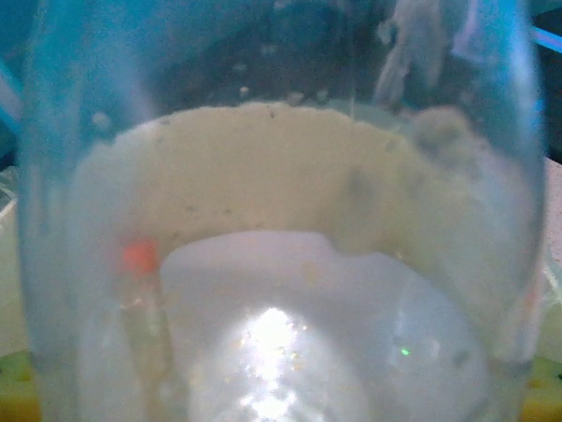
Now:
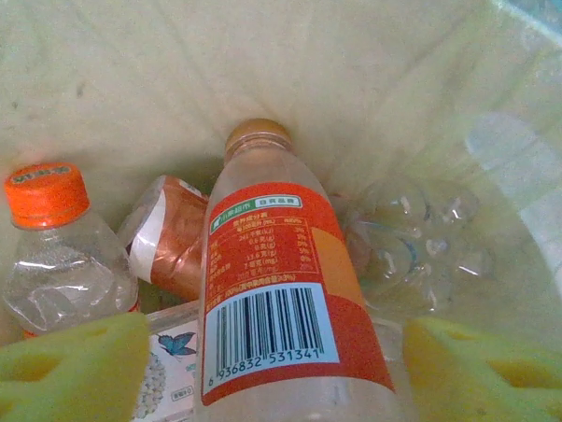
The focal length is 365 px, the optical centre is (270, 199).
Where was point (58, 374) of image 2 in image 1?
on the gripper
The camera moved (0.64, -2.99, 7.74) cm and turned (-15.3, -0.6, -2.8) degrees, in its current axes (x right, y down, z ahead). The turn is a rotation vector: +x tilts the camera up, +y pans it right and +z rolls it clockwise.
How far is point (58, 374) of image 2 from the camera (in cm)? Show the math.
Same point in image 1: it moves with the camera, so can't triangulate
Estimated depth ≈ 6.2 cm
